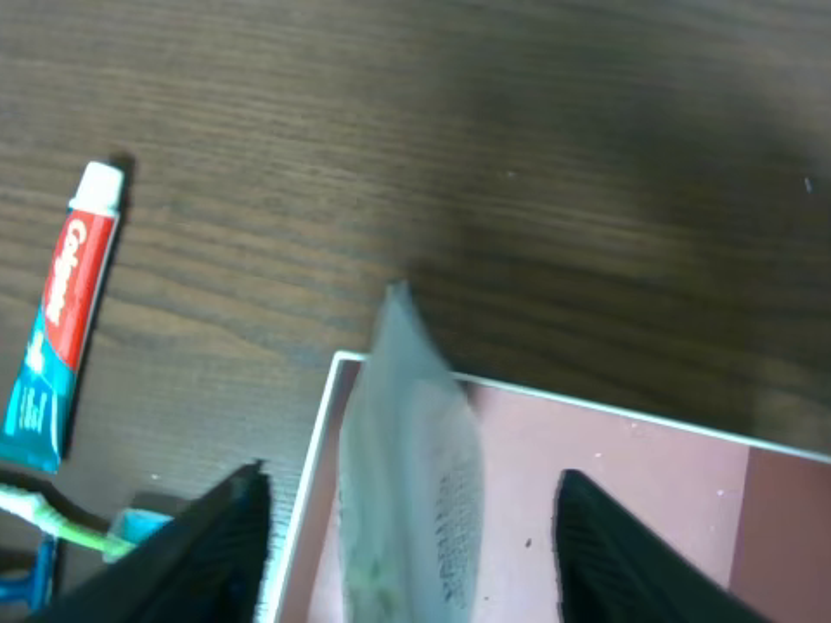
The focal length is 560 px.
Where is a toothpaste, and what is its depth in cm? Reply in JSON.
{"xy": [28, 442], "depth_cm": 26.1}
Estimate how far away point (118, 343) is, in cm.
27.5
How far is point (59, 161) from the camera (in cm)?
28.6
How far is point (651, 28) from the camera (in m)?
0.290
